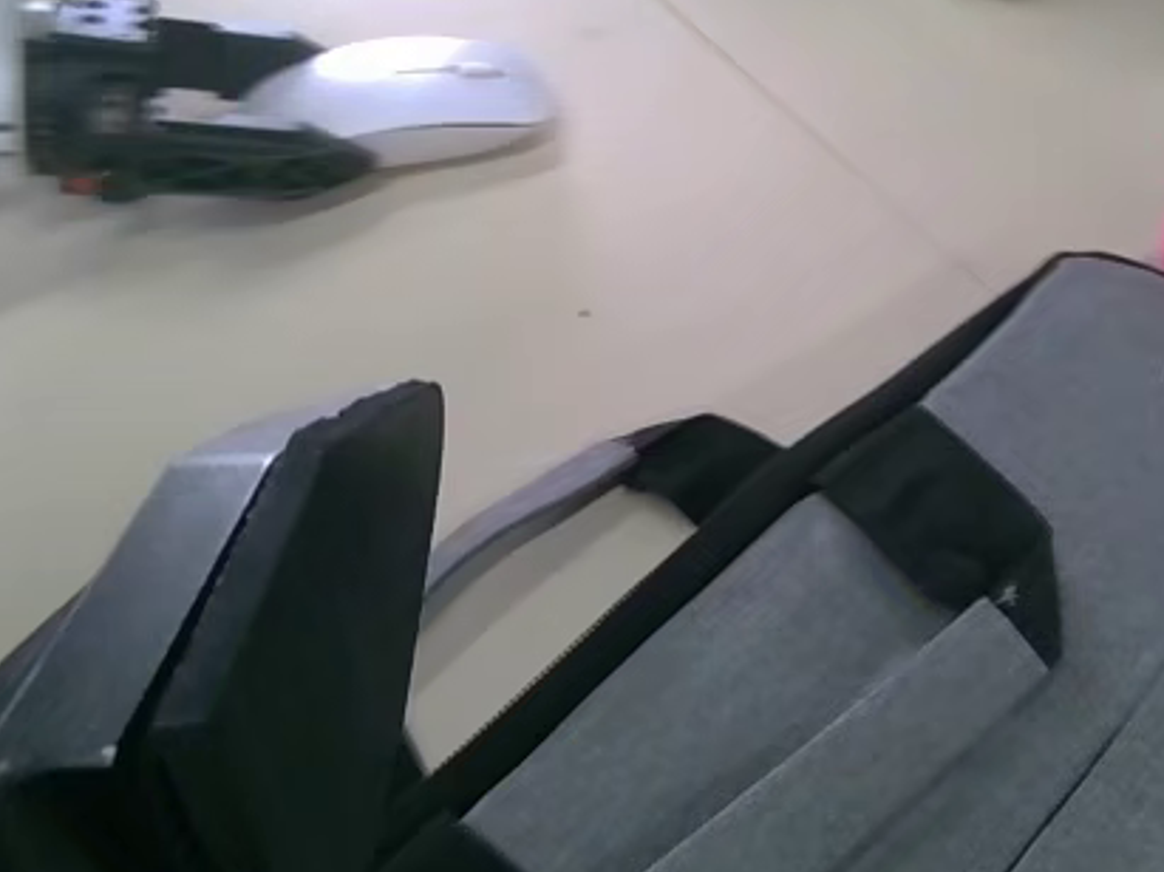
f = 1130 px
how long is the mouse near (x=423, y=100)
Use centimeters. Number only. 11.0
